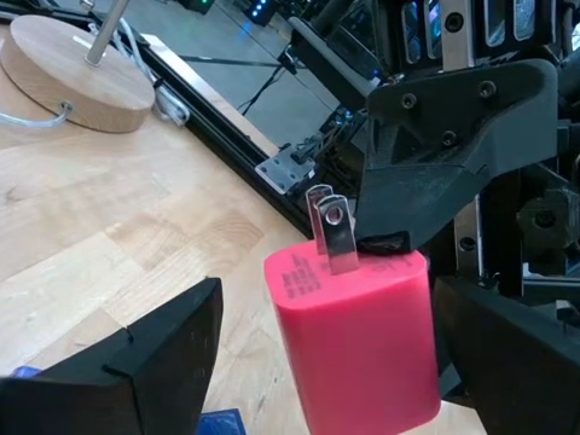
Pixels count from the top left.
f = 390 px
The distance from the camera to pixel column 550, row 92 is 11 centimeters.
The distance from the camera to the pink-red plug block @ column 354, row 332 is 8 centimeters.
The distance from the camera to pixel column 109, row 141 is 38 centimeters.
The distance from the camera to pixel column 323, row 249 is 9 centimeters.
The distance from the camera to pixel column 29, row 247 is 25 centimeters.
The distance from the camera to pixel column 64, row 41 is 39 centimeters.
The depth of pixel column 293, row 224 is 50 centimeters.
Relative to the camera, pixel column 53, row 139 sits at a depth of 33 centimeters.
